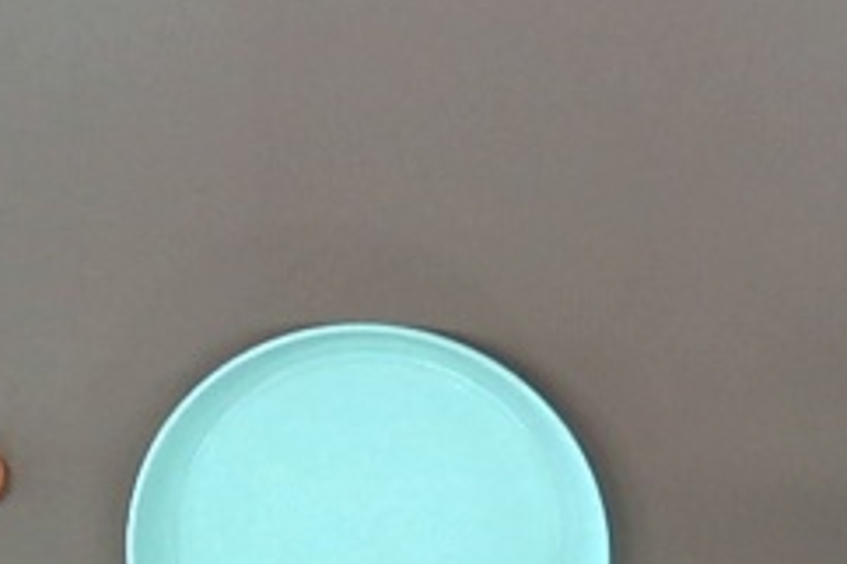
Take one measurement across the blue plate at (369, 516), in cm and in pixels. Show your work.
Real size ~ 19.7 cm
Edges: (127, 553), (607, 553)
Size in the image = 607 - 127 = 480 px
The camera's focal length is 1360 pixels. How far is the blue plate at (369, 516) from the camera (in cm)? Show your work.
Depth = focal length * real size / size in the image = 1360 * 19.7 / 480 = 55.8 cm
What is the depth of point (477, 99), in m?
0.549
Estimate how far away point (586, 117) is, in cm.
54.8
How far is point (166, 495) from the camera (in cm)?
56.1
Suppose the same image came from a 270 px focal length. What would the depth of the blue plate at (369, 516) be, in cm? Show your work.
Depth = focal length * real size / size in the image = 270 * 19.7 / 480 = 11.1 cm
